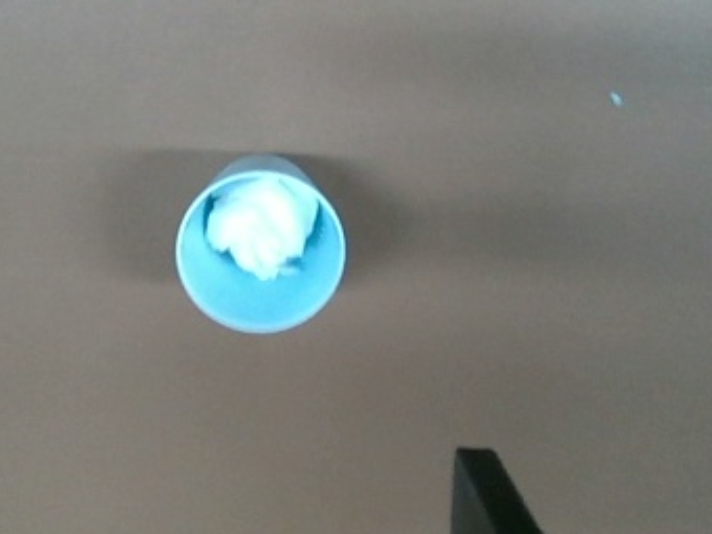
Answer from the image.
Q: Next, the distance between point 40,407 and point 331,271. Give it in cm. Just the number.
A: 21.0
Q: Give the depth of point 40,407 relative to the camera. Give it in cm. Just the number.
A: 47.2
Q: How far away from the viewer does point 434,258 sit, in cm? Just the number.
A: 46.3
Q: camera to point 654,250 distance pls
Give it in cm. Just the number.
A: 47.4
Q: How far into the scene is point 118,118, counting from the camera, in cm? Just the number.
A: 41.7
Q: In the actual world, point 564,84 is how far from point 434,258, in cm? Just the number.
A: 11.7
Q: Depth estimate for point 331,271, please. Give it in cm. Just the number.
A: 38.8
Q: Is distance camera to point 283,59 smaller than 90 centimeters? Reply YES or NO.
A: YES.
